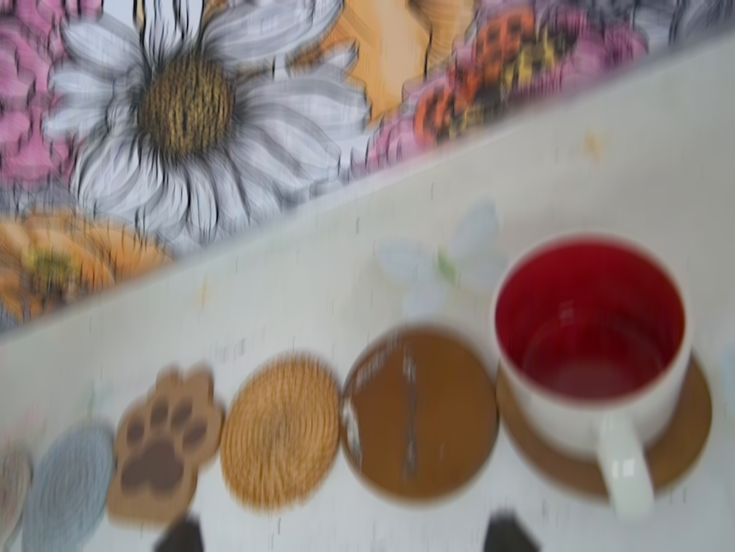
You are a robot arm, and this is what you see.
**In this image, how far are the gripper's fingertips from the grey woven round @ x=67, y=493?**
About 43.3cm from the grey woven round @ x=67, y=493.

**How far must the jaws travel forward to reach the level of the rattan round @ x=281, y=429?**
It's 21.2cm.

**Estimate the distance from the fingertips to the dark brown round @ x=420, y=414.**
About 23.0cm from the dark brown round @ x=420, y=414.

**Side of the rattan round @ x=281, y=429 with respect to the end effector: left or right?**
Confirmed: left.

